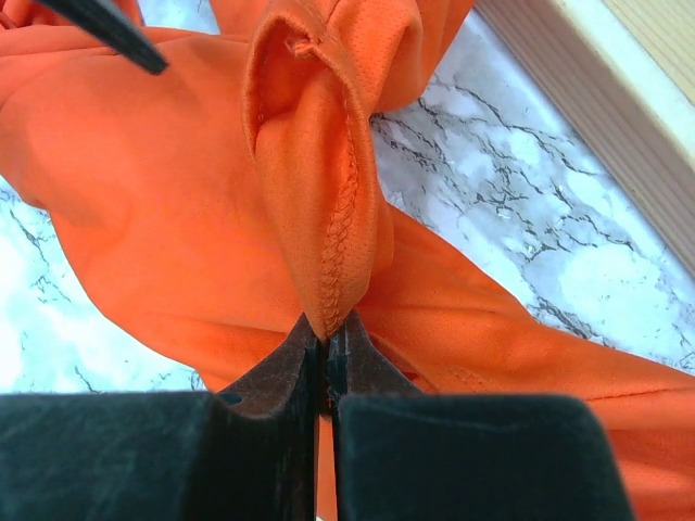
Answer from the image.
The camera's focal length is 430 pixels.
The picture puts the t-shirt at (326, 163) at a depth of 4 inches.
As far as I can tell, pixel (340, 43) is 4 inches from the camera.
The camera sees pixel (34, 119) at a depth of 8 inches.
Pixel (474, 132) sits 9 inches from the camera.
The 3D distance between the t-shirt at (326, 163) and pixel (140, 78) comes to 6 inches.
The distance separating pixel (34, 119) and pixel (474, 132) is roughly 9 inches.
